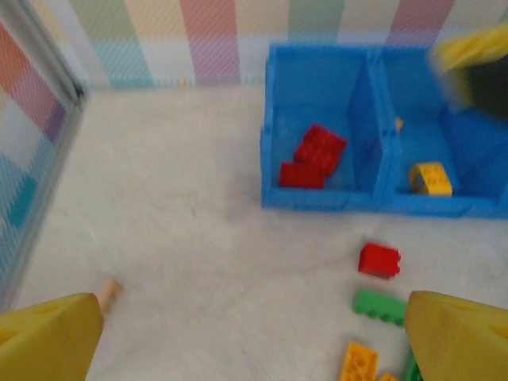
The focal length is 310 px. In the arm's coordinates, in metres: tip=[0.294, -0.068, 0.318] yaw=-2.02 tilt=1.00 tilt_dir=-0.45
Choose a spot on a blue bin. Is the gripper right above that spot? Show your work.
Blue bin: pixel (317, 201)
Going straight down, the gripper lands at: (250, 362)
Offset right in the picture ~ 0.089 m
Offset up in the picture ~ 0.183 m
Picture right, in the arm's axes = (cos(yaw), sin(yaw)) = (cos(-2.02), sin(-2.02)) = (-0.434, -0.901)
Picture up, in the arm's axes = (-sin(yaw), cos(yaw)) = (0.901, -0.434)
Move = offset right * picture right + offset up * picture up = 0.089 * (-0.434, -0.901) + 0.183 * (0.901, -0.434) = (0.126, -0.160) m
Target = tip + move = (0.294, -0.068) + (0.126, -0.160) = (0.420, -0.228) m
Length of the move = sqrt(0.126**2 + (-0.160)**2) = 0.204 m
Lined up (within 0.02 m)? 0.204 >= 0.02, so no
